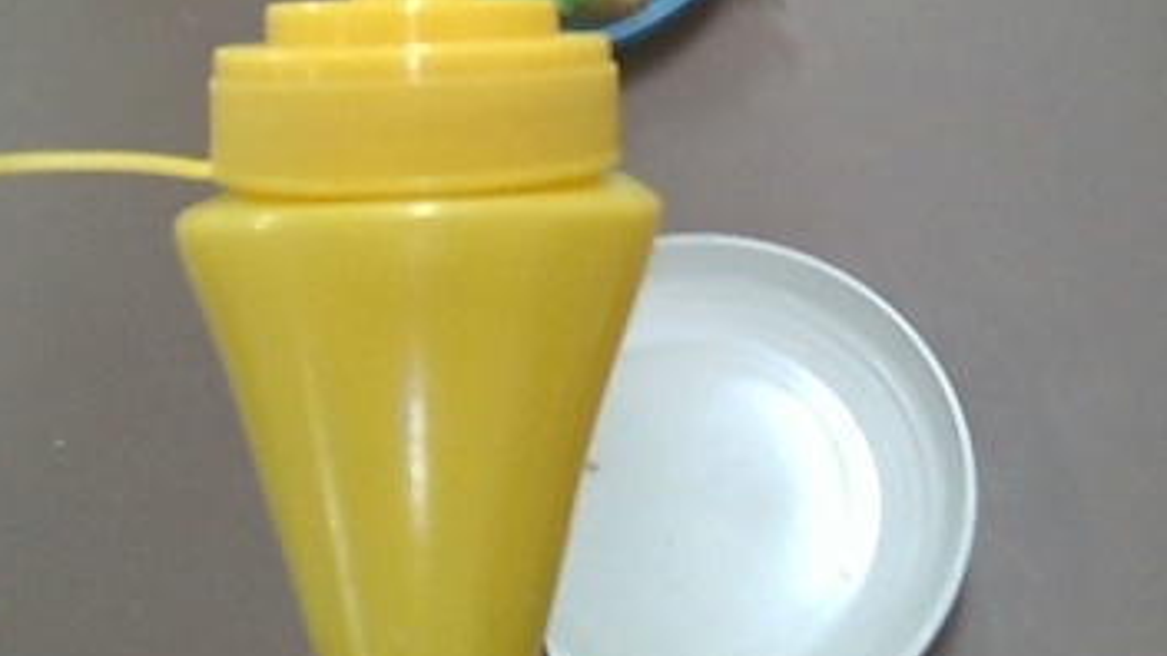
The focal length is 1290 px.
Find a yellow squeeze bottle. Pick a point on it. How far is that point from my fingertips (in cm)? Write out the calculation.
Where the fingertips would meet: pixel (470, 647), depth ≈ 16.4 cm
Yellow squeeze bottle: pixel (419, 256), depth ≈ 10.8 cm
Forward = object depth - fingertip depth = 10.8 - 16.4 = -5.6 cm
Right of the fingertips ≈ -0.1 cm
Down from the fingertips ≈ -5.3 cm
Straight-line distance = sqrt(forward^2 + right^2 + down^2) = sqrt((-5.6)^2 + (-0.1)^2 + (-5.3)^2) = 7.7 cm
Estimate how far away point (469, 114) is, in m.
0.111
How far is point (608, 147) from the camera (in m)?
0.120
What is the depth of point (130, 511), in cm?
50.2
